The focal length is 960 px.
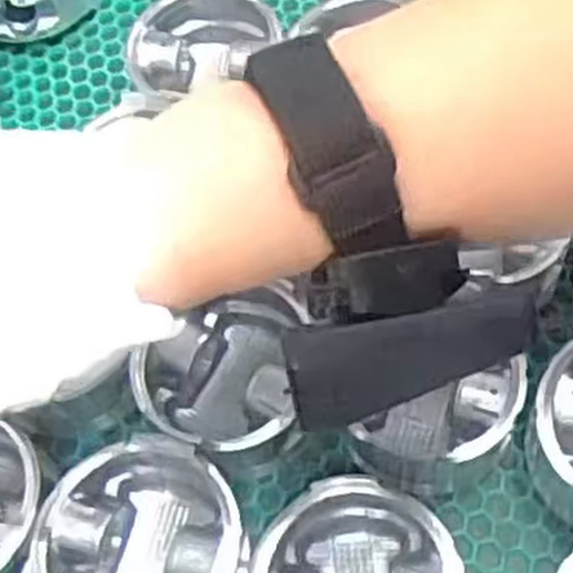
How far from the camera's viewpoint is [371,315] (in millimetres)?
254

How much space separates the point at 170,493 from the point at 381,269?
0.196 meters

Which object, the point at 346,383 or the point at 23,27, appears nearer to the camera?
the point at 346,383

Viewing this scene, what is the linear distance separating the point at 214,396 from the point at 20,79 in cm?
24.1

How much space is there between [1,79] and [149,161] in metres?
0.325

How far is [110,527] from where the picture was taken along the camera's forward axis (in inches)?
15.06

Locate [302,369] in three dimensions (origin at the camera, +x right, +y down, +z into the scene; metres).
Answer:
(0.004, 0.023, 0.260)

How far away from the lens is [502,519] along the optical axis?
39.8cm

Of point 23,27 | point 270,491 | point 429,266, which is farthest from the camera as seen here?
point 23,27

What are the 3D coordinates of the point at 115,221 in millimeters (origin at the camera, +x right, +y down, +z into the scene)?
(-46, -17, 259)

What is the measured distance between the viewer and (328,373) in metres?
0.260

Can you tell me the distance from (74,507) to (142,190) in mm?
166

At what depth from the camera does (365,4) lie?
1.592 ft

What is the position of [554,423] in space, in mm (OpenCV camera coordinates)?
(107, 55, 378)

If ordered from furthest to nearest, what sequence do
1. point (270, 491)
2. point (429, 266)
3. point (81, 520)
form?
point (270, 491) → point (81, 520) → point (429, 266)

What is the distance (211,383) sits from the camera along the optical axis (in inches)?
16.68

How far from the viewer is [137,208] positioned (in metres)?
0.258

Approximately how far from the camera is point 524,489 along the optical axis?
40.2cm

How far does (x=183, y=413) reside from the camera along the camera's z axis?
1.377ft

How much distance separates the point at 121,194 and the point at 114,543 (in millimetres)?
179

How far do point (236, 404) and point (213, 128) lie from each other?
18.8cm

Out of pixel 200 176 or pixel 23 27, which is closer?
pixel 200 176

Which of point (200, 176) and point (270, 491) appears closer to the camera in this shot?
point (200, 176)
